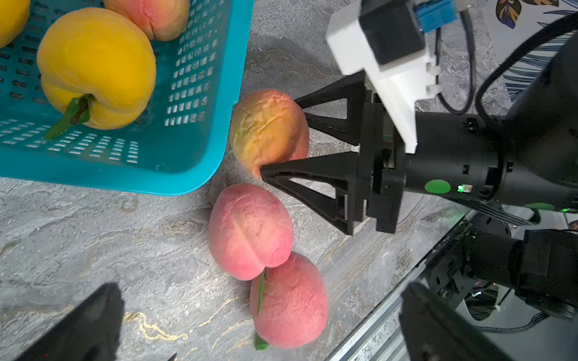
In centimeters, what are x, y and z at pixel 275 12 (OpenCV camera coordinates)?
(-1.6, -18.1, 31.4)

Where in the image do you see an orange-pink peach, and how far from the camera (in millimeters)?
[267,127], 229 millimeters

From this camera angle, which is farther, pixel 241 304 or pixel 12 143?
pixel 241 304

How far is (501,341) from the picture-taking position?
20.81 inches

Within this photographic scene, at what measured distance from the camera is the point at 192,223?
0.935ft

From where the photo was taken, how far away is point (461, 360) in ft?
0.275

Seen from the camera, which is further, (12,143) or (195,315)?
(195,315)

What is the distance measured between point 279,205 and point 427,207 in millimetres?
276

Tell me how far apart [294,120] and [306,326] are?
16.5cm

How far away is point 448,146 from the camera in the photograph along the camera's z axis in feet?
0.710

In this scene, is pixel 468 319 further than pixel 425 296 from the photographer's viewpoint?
Yes

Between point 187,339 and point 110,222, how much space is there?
0.415ft

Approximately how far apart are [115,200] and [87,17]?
14.3 cm

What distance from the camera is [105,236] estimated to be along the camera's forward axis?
24.9cm

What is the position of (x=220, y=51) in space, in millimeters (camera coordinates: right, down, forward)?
(-48, -84, 190)

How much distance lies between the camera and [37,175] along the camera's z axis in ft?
0.465

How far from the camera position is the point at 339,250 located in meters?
0.374

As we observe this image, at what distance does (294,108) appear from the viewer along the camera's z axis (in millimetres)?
239
